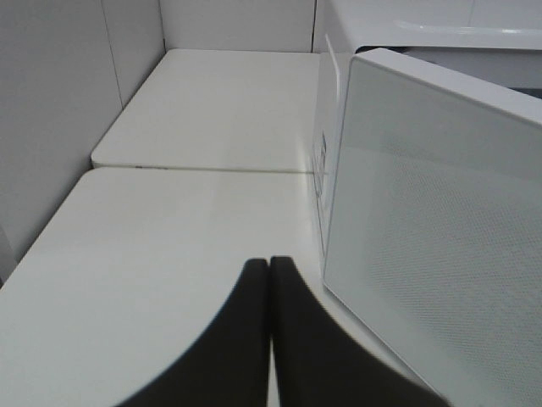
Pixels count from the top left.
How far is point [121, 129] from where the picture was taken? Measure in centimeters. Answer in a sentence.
In this image, the depth of point [121, 129] is roughly 74.9 cm.
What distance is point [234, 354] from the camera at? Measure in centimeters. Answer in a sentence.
In this image, the depth of point [234, 354] is roughly 7.3 cm.
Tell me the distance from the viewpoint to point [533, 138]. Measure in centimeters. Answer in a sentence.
Along the camera's viewing axis, point [533, 138] is 22.1 cm out.
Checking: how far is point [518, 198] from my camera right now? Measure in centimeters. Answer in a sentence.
The range from the camera to point [518, 198] is 23.9 cm.
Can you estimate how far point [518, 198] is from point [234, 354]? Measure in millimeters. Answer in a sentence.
Point [234, 354] and point [518, 198] are 223 mm apart.
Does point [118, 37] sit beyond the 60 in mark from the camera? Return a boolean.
false
